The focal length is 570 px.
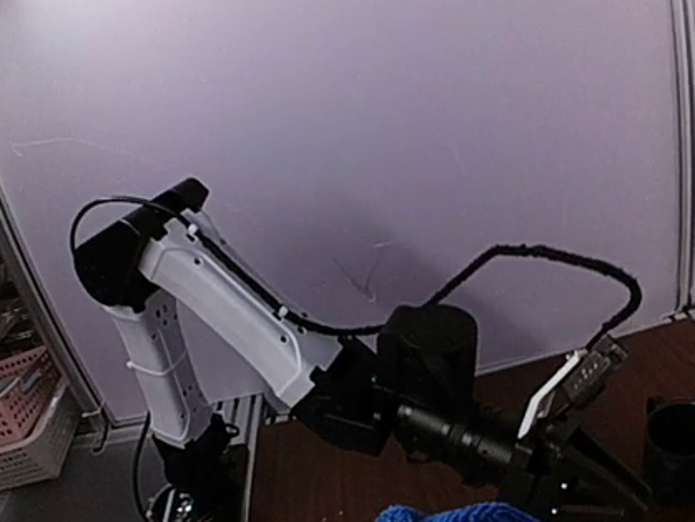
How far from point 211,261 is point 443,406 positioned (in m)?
0.211

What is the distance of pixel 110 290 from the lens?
481 mm

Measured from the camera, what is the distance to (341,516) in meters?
0.636

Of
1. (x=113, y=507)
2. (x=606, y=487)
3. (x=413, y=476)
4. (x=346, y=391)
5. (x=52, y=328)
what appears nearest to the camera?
(x=606, y=487)

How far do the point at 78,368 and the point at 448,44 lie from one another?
0.743m

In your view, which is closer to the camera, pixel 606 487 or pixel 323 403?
pixel 606 487

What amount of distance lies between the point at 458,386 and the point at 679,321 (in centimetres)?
58.1

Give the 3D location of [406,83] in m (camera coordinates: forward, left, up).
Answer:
(0.691, -0.072, 0.225)

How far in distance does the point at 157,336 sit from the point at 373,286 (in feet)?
1.164

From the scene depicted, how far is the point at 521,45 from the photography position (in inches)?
26.43

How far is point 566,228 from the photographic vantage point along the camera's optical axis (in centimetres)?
78.3

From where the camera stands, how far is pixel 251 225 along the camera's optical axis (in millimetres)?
764

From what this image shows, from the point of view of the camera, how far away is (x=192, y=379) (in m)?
0.603

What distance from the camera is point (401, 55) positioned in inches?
26.61

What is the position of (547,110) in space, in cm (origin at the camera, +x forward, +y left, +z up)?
(70.9, -26.6, 20.5)

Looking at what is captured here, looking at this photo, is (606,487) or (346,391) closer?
(606,487)

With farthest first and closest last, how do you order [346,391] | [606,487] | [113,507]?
[113,507]
[346,391]
[606,487]

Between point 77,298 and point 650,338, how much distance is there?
0.876 m

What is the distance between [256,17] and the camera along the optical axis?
0.650 m

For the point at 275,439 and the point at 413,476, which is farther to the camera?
the point at 275,439

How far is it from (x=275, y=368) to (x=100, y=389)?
569 mm

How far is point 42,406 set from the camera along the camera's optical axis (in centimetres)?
84.0

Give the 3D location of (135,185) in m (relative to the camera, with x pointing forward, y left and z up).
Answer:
(0.733, 0.291, 0.102)
